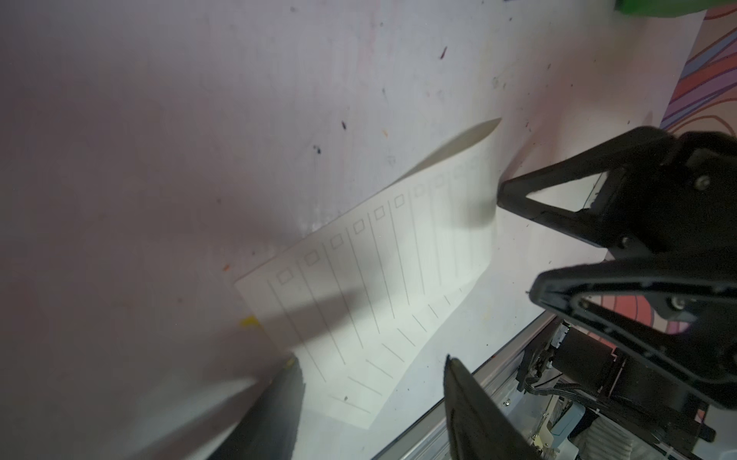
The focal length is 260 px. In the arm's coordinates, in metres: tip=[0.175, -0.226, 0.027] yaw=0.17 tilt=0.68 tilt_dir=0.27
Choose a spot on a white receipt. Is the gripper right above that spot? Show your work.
White receipt: at (357, 294)
Spot straight below the gripper: (346, 343)
Gap right in the picture ≈ 0.006 m
Gap up in the picture ≈ 0.020 m
Picture right, in the arm's axes = (cos(yaw), sin(yaw)) = (cos(0.17), sin(0.17)) = (0.986, 0.169)
Picture up, in the arm's axes = (-sin(yaw), cos(yaw)) = (-0.169, 0.986)
Move = gap right × picture right + gap up × picture up = 0.006 × (0.986, 0.169) + 0.020 × (-0.169, 0.986) = (0.003, 0.021) m
New position = tip + move = (0.175, -0.226) + (0.003, 0.021) = (0.178, -0.205) m
Length of the move = √(0.003² + 0.021²) = 0.021 m
Lined up (within 0.02 m)? 0.021 ≥ 0.02, so no
